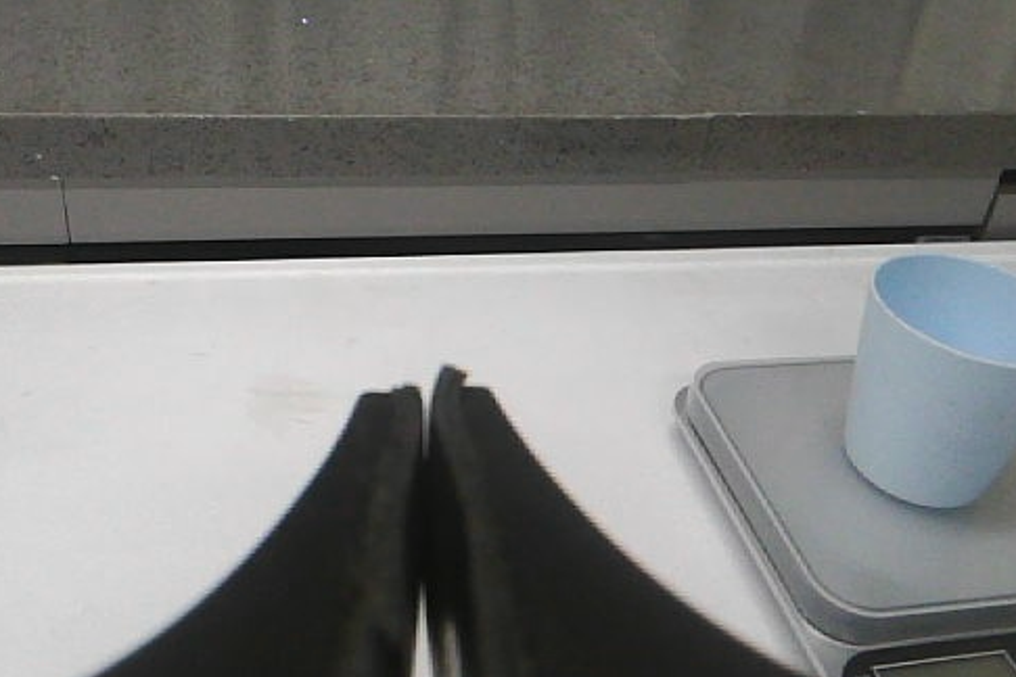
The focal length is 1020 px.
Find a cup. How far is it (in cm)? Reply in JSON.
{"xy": [962, 412], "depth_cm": 37.6}
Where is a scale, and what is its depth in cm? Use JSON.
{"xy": [945, 619], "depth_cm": 37.2}
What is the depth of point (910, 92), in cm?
64.7
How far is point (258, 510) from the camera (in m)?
0.44
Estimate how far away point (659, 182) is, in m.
0.63
